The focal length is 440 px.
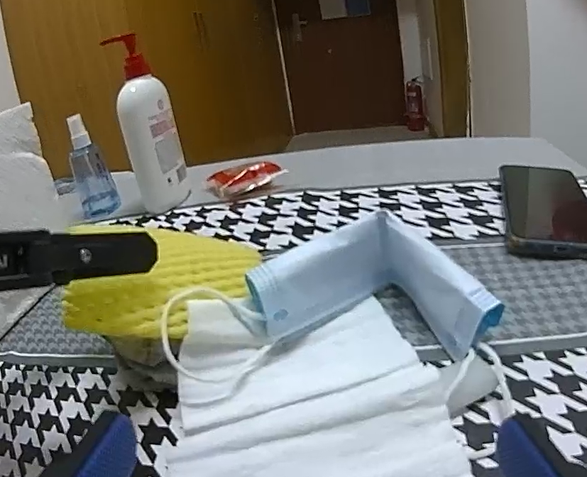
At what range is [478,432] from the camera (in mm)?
155

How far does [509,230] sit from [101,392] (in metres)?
0.284

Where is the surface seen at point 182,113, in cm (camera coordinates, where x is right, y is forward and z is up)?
(-47.6, 178.4, 54.5)

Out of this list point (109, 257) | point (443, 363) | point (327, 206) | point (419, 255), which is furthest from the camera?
point (327, 206)

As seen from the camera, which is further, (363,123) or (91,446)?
(363,123)

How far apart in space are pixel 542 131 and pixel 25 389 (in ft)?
4.619

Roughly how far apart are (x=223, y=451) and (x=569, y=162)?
0.471m

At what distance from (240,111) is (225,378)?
2.511 m

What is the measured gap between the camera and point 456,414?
168 mm

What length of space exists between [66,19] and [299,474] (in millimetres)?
1740

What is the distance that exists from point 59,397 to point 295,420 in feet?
0.491

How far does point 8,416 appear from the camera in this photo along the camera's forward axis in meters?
0.207

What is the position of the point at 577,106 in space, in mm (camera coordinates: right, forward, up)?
(873, 1109, 442)

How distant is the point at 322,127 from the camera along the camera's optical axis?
3.969 meters

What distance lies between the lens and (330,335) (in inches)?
8.94

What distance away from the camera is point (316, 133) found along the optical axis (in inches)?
155.39

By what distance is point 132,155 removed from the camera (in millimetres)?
430

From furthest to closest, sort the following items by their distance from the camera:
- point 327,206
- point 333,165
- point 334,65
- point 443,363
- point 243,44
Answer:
point 334,65 > point 243,44 > point 333,165 > point 327,206 > point 443,363

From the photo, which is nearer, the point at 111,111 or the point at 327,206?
the point at 327,206

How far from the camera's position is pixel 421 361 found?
0.658 feet

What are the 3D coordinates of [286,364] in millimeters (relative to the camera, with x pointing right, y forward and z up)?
(-4, 213, -63)

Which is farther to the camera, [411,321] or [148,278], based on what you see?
[411,321]

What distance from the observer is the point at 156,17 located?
1.530m
